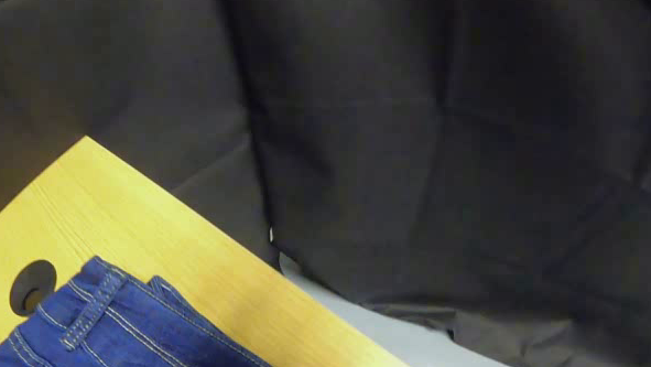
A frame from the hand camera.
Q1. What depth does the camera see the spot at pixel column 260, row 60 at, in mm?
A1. 441

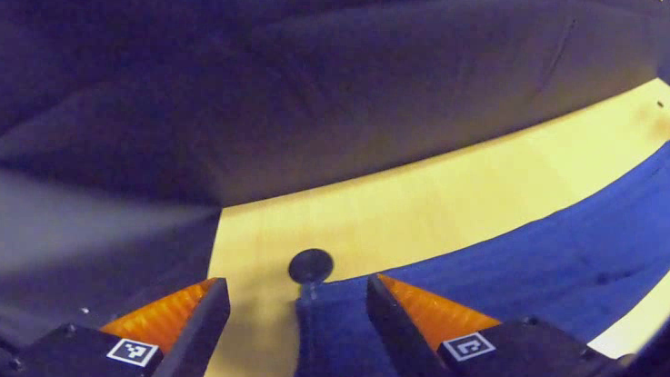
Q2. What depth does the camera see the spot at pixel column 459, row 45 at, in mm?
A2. 198

